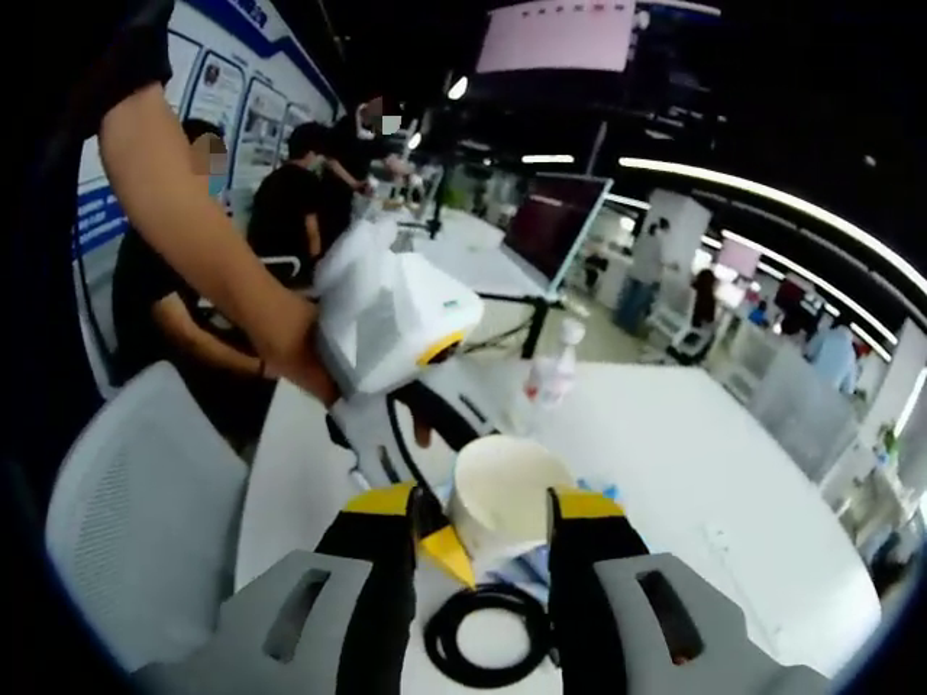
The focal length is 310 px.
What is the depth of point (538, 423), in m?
0.409
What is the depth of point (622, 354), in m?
2.796
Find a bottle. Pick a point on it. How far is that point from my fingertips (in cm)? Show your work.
Where the fingertips would meet: at (502, 476), depth ≈ 12.8 cm
Bottle: at (552, 375), depth ≈ 37.0 cm
Forward = object depth − fingertip depth = 37.0 − 12.8 = 24.2 cm
Right of the fingertips ≈ 8.2 cm
Down from the fingertips ≈ -2.5 cm
Straight-line distance = √(forward² + right² + down²) = √(24.2² + 8.2² + (-2.5)²) = 25.7 cm
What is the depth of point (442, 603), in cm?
20.3
